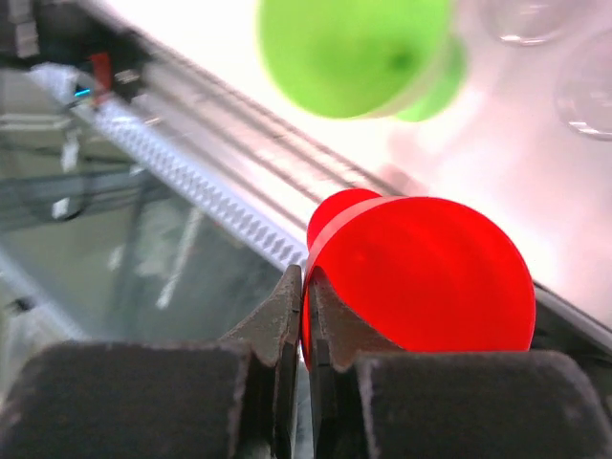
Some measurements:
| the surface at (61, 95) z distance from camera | 48.1 cm |
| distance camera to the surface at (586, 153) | 25.9 cm |
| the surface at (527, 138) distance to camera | 27.2 cm |
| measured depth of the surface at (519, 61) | 26.3 cm |
